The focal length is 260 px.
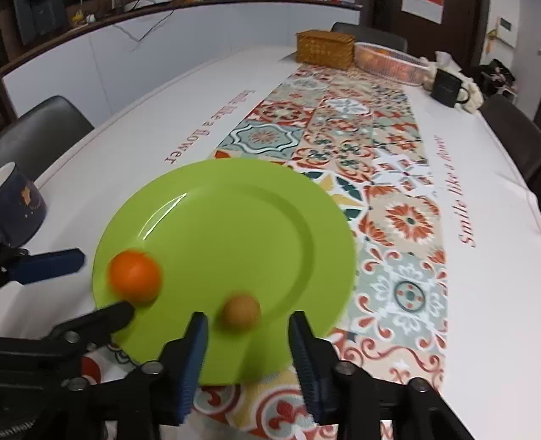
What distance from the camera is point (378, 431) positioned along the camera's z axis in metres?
0.046

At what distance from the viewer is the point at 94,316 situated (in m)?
0.101

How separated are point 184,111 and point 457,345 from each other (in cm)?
50.9

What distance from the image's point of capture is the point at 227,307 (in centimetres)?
15.7

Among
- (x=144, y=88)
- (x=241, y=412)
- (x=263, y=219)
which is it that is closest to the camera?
(x=241, y=412)

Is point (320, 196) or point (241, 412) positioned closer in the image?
point (241, 412)

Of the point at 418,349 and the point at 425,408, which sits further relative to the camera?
the point at 418,349

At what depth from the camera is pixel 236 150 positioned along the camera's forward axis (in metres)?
0.329

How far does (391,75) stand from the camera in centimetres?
63.3

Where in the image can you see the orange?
(135,276)

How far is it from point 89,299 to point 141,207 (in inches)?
4.02

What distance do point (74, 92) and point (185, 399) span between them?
1.099 m

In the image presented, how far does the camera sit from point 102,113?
865 mm

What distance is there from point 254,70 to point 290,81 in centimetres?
13.4

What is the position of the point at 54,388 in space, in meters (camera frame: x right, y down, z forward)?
(-0.072, 0.055, 0.051)

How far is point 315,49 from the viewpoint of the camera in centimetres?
63.2

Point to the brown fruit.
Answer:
[241, 312]

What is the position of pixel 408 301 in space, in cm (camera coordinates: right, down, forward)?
(11.8, 6.5, 19.0)

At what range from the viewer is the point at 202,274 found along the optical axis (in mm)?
200
